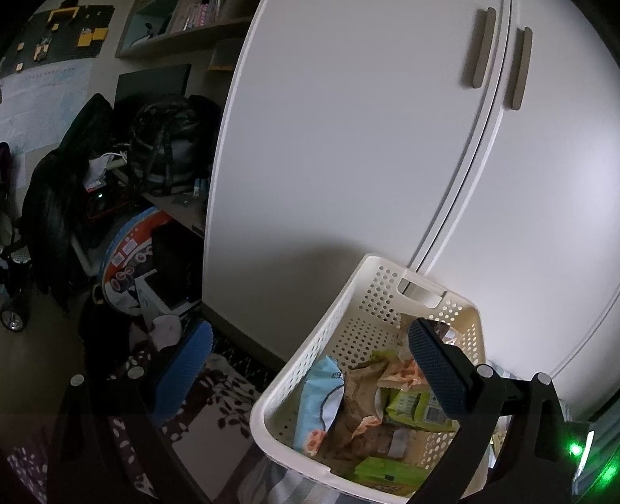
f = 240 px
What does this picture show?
A cream plastic basket holding several packets sits in front of a white wardrobe, with a gripper's jaws in the foreground and a cluttered desk area to the left.

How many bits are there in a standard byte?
Eight bits

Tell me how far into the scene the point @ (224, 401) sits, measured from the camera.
The camera is 50.2 centimeters from the point @ (224, 401).

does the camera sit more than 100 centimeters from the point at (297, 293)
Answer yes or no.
No

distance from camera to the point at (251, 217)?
Estimated at 46.3 centimeters.

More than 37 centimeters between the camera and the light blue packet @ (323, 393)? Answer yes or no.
No

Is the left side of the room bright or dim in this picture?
Dim

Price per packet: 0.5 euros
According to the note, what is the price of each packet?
0.5 euros

